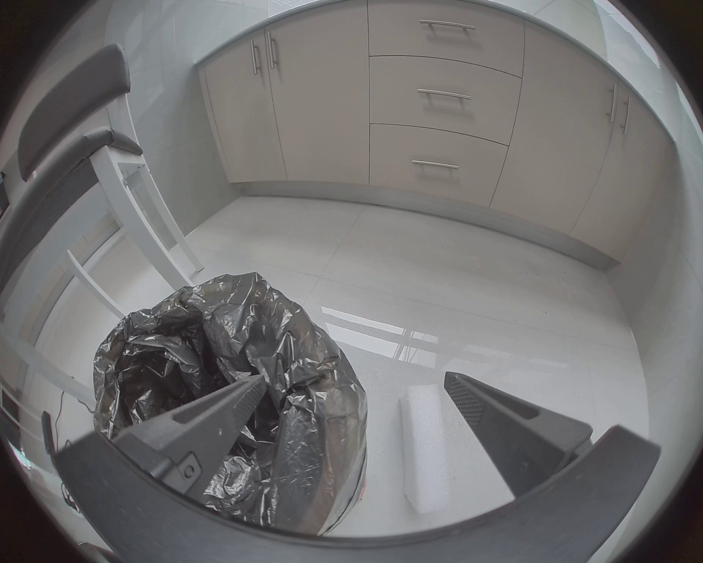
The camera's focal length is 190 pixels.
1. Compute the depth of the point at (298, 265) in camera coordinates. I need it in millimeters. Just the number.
543
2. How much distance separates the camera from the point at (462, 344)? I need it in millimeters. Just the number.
359
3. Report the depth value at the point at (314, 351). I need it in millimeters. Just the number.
115
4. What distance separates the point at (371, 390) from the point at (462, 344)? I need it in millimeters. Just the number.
217
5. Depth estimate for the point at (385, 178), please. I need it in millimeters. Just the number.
630
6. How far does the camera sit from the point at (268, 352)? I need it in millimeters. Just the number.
114
